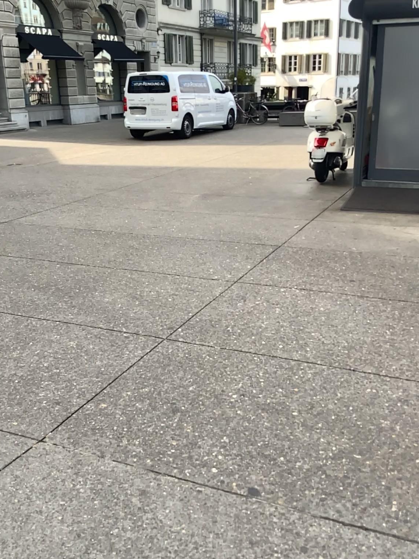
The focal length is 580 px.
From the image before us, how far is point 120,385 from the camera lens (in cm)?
294

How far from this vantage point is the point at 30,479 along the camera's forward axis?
2248 mm

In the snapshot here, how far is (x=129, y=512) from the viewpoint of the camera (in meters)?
2.07

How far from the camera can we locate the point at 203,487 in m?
2.19

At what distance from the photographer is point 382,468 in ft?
7.39

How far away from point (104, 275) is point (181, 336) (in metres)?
1.29

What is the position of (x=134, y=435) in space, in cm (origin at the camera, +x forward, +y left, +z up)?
(253, 32, -67)

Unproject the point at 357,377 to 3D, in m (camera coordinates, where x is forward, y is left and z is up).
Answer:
(2.93, -0.74, -0.49)

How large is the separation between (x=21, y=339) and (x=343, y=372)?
74.6 inches

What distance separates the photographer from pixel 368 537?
1.93 m

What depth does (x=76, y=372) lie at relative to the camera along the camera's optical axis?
309cm

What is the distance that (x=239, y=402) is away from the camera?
2759 millimetres

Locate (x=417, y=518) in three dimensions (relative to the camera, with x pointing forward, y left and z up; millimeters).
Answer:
(2000, -709, -811)

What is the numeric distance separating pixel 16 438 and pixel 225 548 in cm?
110

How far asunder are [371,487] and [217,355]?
125cm

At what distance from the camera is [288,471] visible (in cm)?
226
